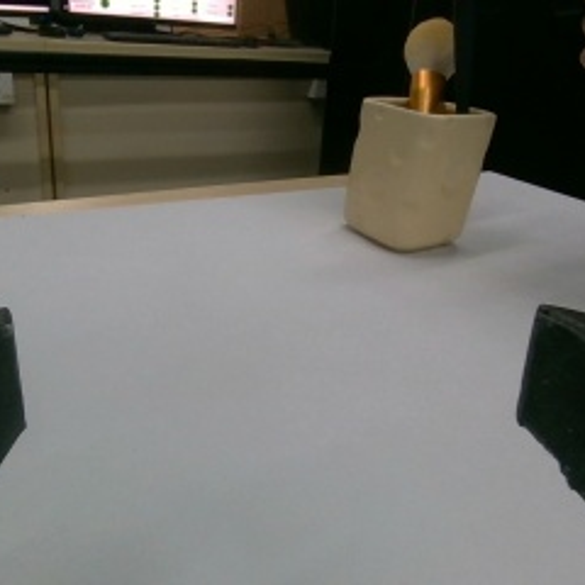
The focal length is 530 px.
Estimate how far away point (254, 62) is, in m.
1.381
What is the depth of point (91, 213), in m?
0.462
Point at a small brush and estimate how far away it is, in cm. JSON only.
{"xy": [430, 40], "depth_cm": 40.5}
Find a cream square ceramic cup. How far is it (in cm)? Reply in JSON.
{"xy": [420, 152], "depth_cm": 38.5}
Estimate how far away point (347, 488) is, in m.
0.209
